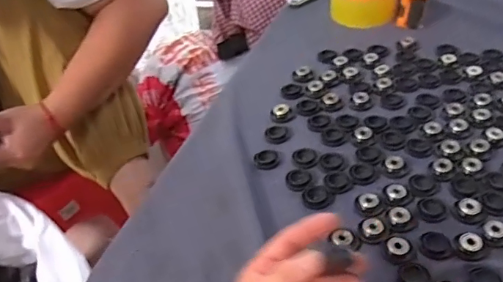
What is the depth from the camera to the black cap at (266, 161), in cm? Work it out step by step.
Edge pixels: (253, 160), (279, 160)
Physical span across the view: about 3.4 cm
Span in pixels = 279 - 253 = 26 px
Focal length: about 460 px
Depth = focal length * physical span / span in pixels = 460 * 3.4 / 26 = 60.2 cm
